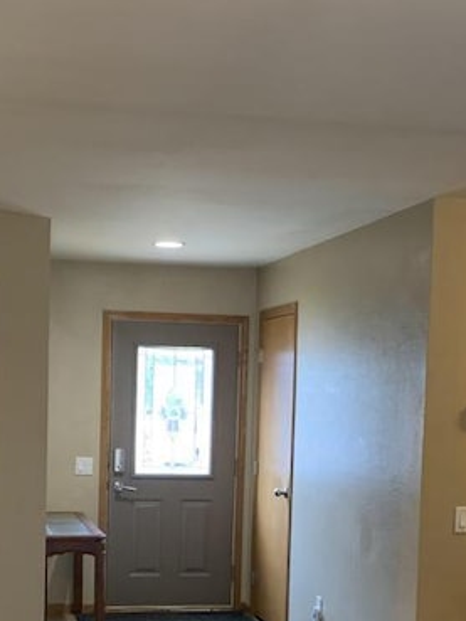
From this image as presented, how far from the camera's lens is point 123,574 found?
693cm

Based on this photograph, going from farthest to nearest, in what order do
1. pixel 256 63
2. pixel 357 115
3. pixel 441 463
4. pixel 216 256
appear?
1. pixel 216 256
2. pixel 441 463
3. pixel 357 115
4. pixel 256 63

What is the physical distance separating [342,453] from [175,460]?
1924mm

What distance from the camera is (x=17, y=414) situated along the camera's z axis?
4981mm

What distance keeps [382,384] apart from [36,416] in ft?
5.59

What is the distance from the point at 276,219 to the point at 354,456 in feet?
4.13

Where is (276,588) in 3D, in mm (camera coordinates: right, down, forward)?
(288, 1780, 6480)

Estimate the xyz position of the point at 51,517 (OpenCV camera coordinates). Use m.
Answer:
(-1.17, 1.33, 6.49)

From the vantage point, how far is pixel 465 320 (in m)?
4.58

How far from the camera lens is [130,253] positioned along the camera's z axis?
658 centimetres

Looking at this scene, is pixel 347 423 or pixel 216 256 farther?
pixel 216 256

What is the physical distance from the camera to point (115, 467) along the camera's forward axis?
22.9ft

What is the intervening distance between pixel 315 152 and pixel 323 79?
0.85 metres

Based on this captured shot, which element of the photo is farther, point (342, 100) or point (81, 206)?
point (81, 206)

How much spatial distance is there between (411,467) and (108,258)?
2.97m

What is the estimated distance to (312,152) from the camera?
380 cm

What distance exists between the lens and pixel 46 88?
3043 millimetres

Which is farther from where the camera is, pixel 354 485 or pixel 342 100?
pixel 354 485

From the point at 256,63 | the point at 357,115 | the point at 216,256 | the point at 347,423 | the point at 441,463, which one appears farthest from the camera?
the point at 216,256

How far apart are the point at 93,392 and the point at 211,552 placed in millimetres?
1396

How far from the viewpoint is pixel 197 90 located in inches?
120

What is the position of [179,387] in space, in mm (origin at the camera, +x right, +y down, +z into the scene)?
(-374, 539, 7148)

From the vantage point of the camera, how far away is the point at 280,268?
22.2ft
